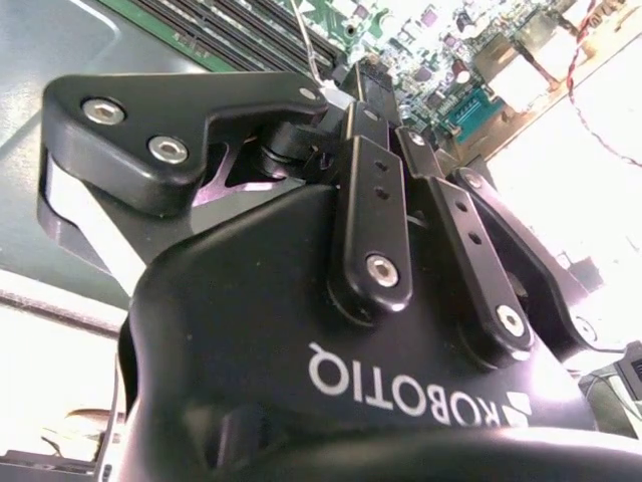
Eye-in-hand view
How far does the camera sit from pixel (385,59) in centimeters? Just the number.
19.8
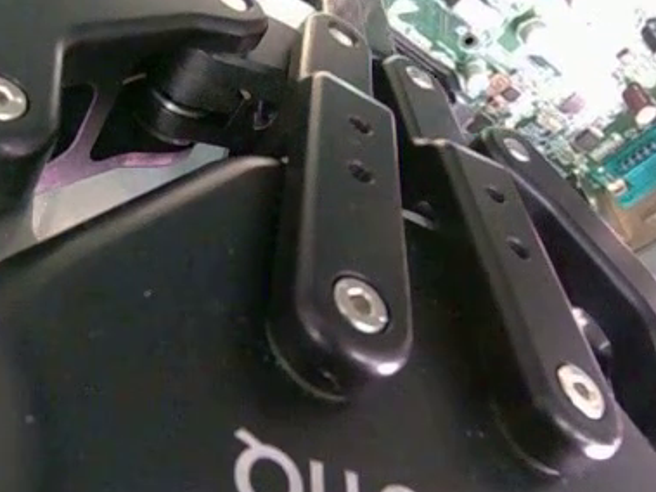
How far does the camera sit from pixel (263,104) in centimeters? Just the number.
10.8
